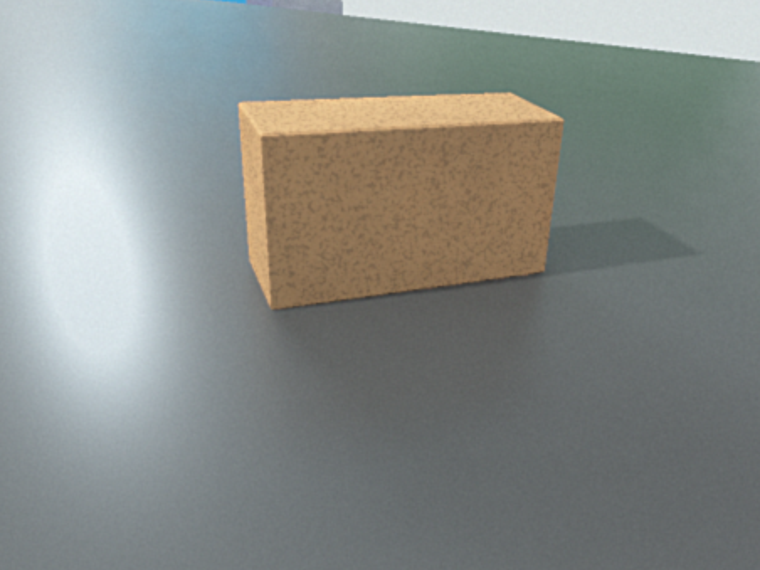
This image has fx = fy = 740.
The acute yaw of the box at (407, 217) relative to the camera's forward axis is 71°.
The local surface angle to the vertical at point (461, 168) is 0°.
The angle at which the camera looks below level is 27°.
